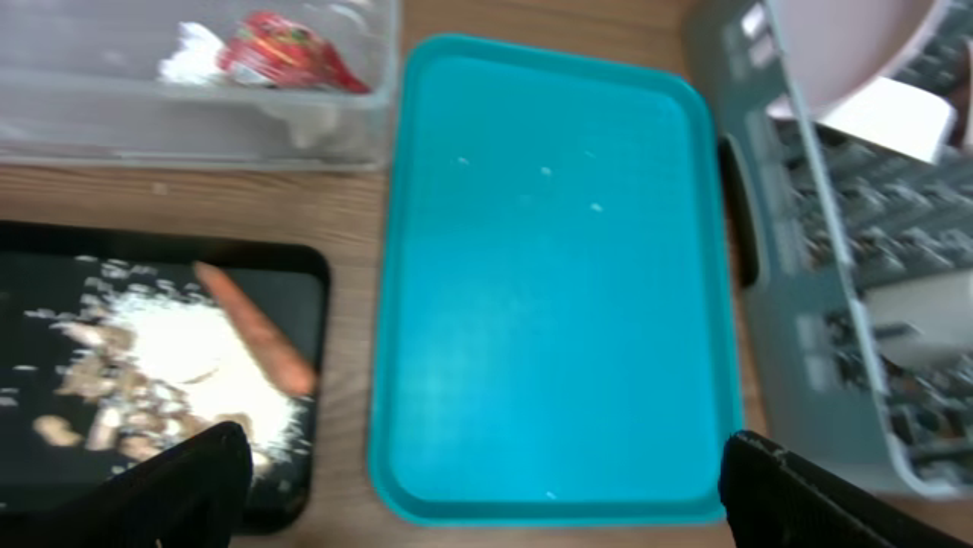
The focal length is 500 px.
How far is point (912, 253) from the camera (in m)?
0.429
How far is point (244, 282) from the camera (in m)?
0.366
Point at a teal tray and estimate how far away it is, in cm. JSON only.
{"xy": [555, 402], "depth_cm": 39.4}
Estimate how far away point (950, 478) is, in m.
0.391
